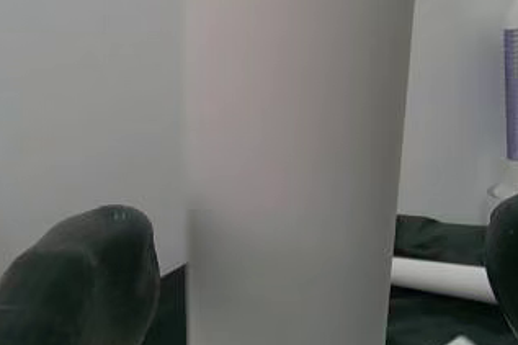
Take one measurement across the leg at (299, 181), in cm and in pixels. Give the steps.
Real size ≈ 3.3 cm
Endpoints: (187, 178), (397, 184)
Apparent size = √((397 − 187)² + (184 − 178)²) = 210 px
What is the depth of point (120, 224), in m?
0.086
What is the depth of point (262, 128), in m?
0.092
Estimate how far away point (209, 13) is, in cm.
9.3
